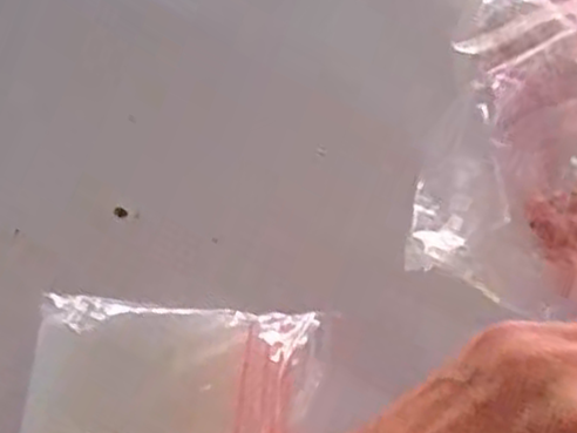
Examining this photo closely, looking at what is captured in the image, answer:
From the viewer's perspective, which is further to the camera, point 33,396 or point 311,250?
point 311,250

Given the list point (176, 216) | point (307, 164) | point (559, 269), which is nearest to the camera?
point (559, 269)

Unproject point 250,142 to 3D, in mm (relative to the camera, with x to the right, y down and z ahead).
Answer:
(-19, -36, 437)

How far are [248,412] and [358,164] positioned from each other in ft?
0.593

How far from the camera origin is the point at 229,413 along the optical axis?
12.54 inches

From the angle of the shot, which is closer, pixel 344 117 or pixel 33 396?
pixel 33 396

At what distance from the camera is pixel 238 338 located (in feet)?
1.073

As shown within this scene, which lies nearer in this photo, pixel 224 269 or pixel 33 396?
pixel 33 396

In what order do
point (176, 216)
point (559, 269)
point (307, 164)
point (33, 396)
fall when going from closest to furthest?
point (33, 396) < point (559, 269) < point (176, 216) < point (307, 164)

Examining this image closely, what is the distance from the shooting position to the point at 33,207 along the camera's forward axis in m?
0.374

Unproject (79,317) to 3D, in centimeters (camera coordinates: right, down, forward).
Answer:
(-7.8, 3.8, 32.9)

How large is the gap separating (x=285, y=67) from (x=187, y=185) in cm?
8.2

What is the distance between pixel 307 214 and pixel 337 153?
0.037 metres

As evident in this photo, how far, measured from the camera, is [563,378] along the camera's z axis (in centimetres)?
23.1

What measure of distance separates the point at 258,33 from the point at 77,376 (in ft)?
0.655

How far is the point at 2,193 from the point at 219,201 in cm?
10.2

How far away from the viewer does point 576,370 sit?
23.3 cm

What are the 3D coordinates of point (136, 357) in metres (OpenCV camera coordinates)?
(-0.055, 0.051, 0.320)

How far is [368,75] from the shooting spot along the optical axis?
467 millimetres

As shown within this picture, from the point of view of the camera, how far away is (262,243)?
432 mm

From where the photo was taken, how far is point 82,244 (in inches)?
14.75

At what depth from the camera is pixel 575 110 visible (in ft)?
1.197

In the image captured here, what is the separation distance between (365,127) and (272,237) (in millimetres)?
80
